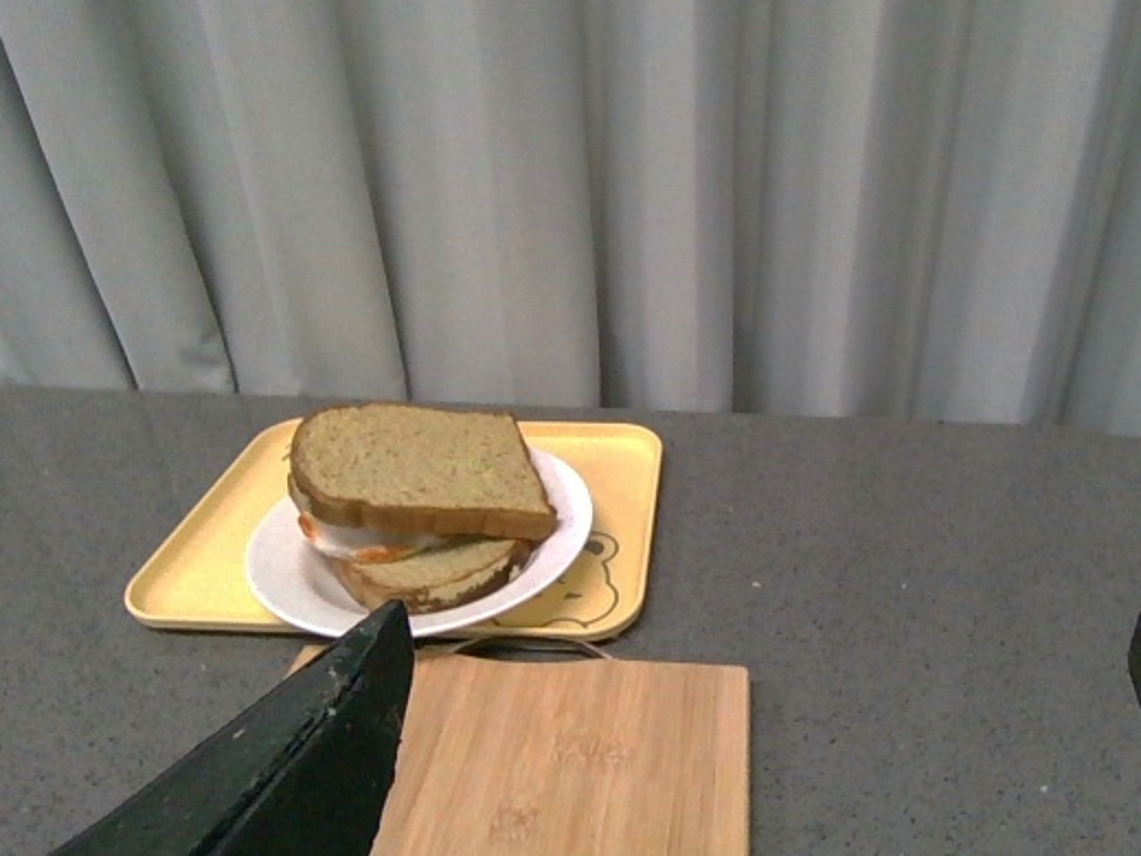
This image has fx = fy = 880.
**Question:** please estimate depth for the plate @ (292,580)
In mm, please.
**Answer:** I'd estimate 496 mm.

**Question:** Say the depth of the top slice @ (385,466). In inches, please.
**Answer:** About 19.5 in from the camera.

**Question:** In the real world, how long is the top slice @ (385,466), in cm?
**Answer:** That's around 13.7 cm.

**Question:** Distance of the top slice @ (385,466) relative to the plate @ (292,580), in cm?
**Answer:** My estimate is 8.4 cm.

